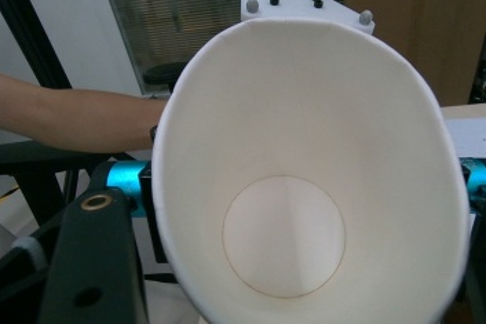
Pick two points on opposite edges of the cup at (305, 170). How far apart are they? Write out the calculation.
Actual span ≈ 7.7 cm
Edge pixels: (153, 170), (459, 170)
Apparent span = 459 - 153 = 306 px
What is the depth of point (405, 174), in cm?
9.1
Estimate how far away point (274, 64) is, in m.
0.096
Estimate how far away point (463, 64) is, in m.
2.040
